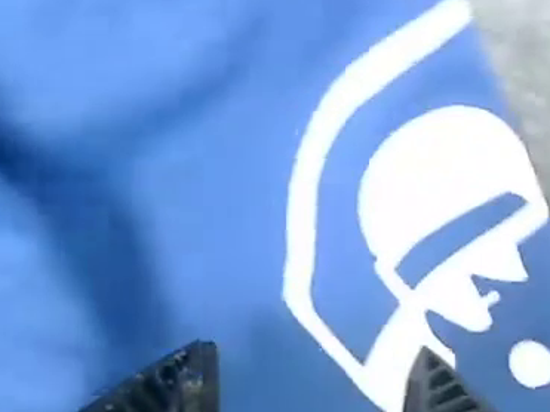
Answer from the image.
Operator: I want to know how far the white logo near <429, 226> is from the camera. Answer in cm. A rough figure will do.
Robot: It's 15 cm away.
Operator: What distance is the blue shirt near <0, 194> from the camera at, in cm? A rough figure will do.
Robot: The camera is 13 cm from the blue shirt near <0, 194>.
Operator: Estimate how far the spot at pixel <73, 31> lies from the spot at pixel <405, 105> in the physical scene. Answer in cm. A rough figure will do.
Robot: It comes to 7 cm.
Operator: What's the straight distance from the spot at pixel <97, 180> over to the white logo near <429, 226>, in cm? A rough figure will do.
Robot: Around 7 cm.
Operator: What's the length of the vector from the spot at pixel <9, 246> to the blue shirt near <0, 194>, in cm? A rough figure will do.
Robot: Roughly 1 cm in a straight line.
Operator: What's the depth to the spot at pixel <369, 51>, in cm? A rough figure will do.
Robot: The spot at pixel <369, 51> sits about 14 cm away.
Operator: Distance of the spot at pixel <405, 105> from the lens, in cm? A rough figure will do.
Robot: It's roughly 15 cm from the lens.
